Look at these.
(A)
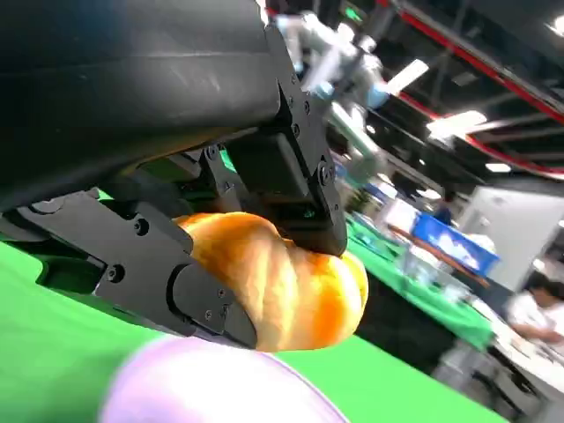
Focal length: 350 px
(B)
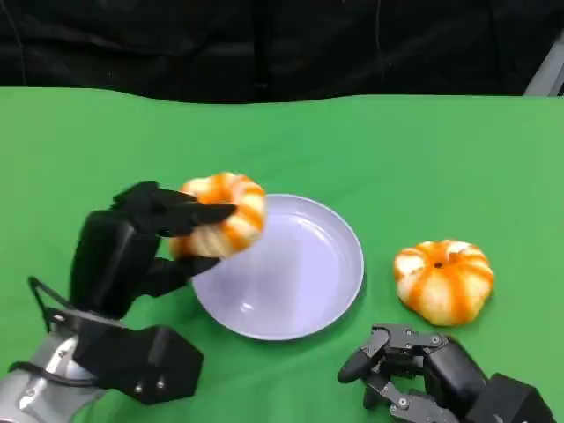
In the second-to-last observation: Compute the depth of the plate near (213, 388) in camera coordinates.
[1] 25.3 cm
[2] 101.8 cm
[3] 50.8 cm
1
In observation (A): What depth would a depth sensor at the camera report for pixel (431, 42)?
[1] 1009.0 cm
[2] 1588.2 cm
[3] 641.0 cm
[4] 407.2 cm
4
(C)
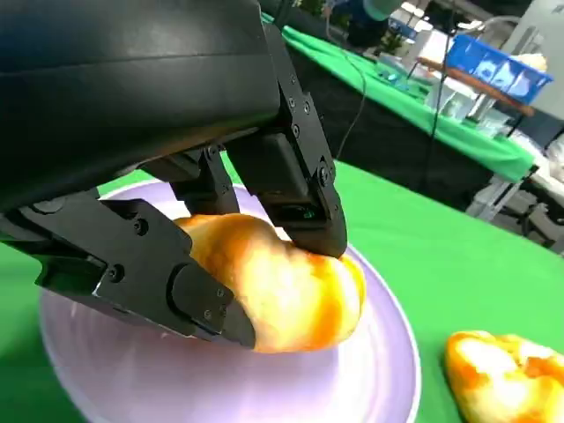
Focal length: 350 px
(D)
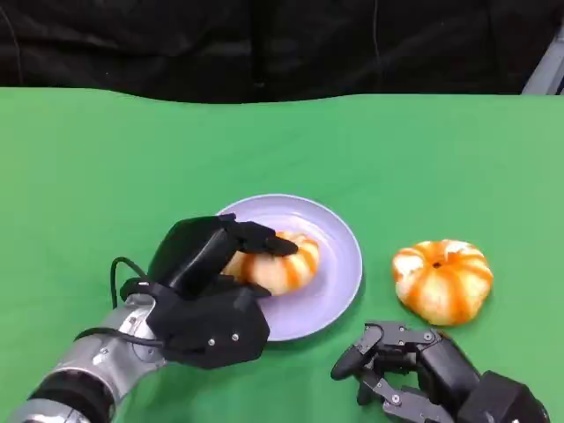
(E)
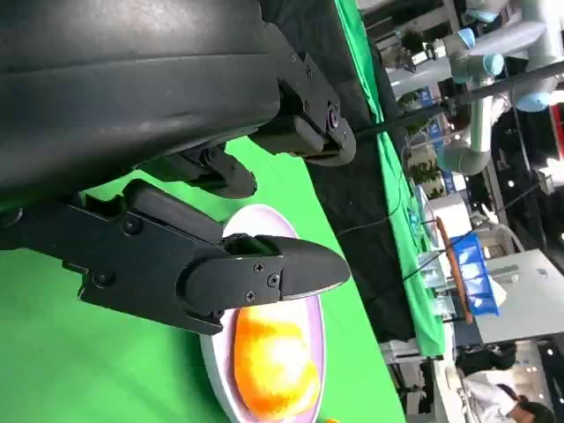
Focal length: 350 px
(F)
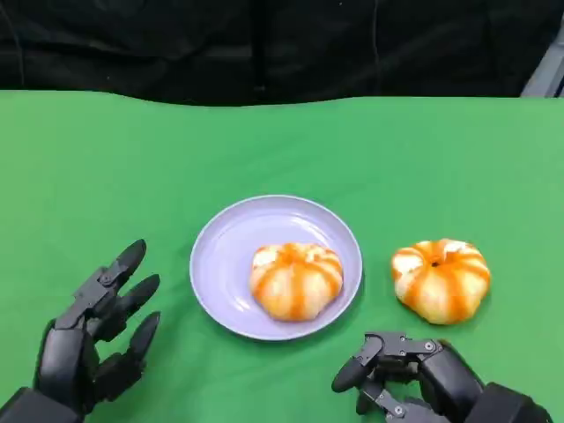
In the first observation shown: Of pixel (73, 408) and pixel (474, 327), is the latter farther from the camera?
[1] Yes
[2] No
1
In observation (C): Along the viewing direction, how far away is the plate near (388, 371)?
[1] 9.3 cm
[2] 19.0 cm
2
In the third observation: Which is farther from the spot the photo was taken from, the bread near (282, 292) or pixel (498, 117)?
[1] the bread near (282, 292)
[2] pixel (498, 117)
2
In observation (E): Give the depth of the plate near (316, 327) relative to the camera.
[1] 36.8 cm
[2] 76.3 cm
1
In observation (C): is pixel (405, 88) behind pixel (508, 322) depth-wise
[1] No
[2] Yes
2
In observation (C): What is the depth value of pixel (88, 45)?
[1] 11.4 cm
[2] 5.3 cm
2
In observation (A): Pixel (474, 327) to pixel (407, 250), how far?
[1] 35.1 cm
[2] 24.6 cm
2
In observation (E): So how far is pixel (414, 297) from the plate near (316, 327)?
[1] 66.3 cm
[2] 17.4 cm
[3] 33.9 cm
1
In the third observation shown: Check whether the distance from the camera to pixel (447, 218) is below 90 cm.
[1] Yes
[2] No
1
